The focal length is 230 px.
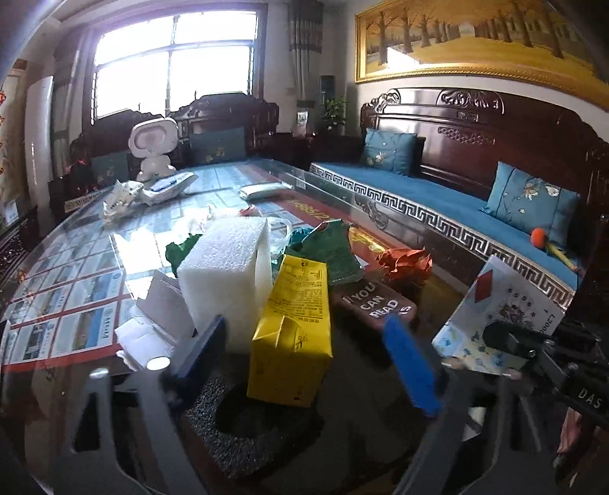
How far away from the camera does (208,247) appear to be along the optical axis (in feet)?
0.483

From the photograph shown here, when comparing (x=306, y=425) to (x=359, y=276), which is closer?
(x=306, y=425)

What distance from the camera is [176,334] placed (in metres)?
0.161

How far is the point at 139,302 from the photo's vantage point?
188mm

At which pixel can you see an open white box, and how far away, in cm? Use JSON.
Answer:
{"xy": [152, 323], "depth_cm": 16.5}

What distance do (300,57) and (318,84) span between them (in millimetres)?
365

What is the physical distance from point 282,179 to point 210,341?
2.358ft

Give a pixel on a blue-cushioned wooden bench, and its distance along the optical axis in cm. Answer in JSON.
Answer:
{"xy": [437, 198], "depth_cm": 96.8}

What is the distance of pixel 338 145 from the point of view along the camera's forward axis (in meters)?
1.672

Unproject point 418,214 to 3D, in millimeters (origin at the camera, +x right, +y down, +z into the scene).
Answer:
(452, -161, 858)

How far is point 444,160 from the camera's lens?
1205mm

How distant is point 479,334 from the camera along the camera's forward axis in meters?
0.115

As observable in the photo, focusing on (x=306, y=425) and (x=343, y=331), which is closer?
(x=306, y=425)

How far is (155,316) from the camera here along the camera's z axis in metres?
0.173

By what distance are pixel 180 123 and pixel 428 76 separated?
211.1cm

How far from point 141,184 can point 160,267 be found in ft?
1.333

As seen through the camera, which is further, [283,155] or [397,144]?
[283,155]

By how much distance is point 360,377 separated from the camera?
0.154 m

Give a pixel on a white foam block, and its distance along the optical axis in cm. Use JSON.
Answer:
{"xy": [223, 273], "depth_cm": 12.9}

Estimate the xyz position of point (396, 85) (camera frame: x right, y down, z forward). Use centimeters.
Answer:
(71.7, -133.4, 139.2)

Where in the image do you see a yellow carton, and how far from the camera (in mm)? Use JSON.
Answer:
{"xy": [292, 328], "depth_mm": 110}

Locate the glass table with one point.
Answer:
[76,244]
